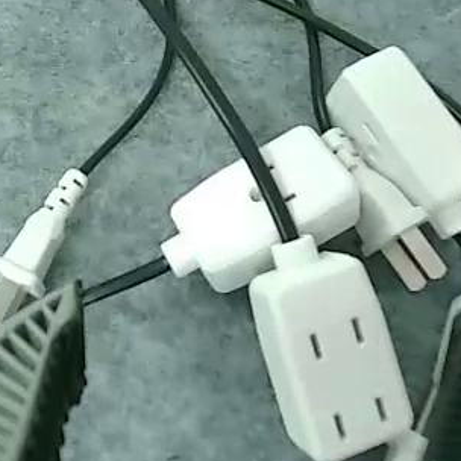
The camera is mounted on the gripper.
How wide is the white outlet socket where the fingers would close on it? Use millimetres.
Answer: 30
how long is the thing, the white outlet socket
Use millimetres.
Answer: 44
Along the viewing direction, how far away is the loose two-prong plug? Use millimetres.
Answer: 180
